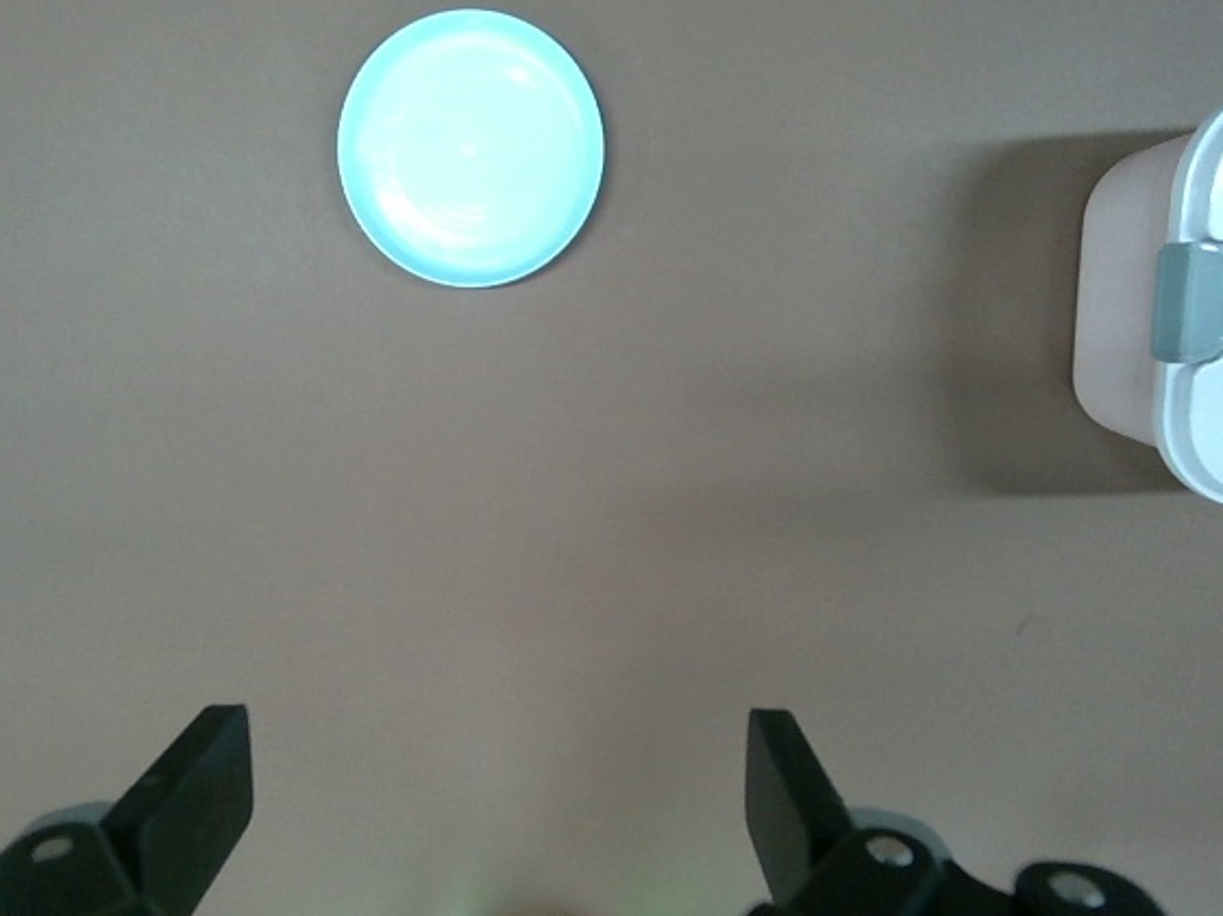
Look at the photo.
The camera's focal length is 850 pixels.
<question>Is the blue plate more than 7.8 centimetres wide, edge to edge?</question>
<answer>Yes.</answer>
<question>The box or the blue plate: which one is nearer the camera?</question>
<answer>The box.</answer>
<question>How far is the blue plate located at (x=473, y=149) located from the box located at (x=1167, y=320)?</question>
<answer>Around 43.9 centimetres.</answer>
